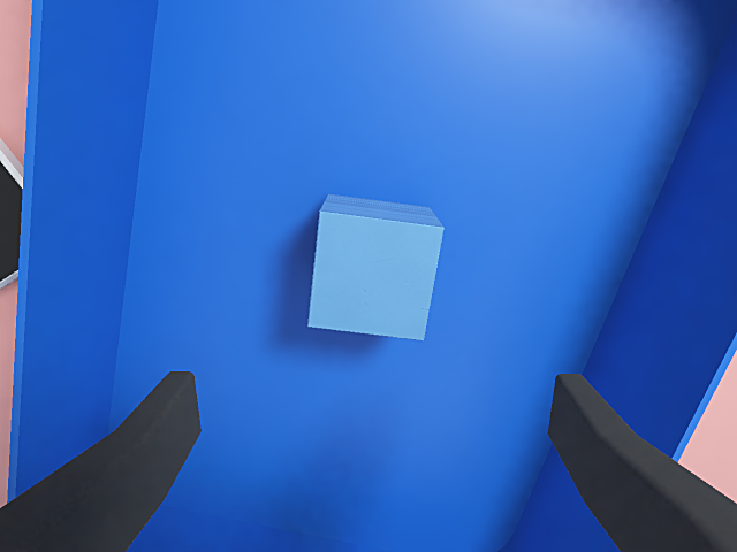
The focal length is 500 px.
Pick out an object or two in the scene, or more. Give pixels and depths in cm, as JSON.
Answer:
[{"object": "bin", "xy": [399, 107], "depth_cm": 18.9}, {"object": "cube", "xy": [374, 267], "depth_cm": 16.5}]

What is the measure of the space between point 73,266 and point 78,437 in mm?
80

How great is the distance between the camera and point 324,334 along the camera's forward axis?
0.710 feet

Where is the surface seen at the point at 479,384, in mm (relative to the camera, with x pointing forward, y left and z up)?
(224, -50, -49)

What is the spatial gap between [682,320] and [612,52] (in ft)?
0.33

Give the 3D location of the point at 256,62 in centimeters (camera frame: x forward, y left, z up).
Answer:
(18.4, 4.1, 7.9)

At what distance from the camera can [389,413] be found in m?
0.23

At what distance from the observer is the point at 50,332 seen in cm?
16.0

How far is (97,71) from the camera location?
0.493 feet

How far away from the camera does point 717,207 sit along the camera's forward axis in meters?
0.17

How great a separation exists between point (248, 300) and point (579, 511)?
16.0cm

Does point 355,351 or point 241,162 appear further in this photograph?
point 355,351

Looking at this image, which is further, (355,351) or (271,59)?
(355,351)

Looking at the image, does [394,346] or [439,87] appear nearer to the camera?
[439,87]

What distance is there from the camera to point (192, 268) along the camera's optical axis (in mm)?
208

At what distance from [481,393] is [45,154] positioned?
0.19 m

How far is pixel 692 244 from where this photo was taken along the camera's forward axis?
6.81 inches

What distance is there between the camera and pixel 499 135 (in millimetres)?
192
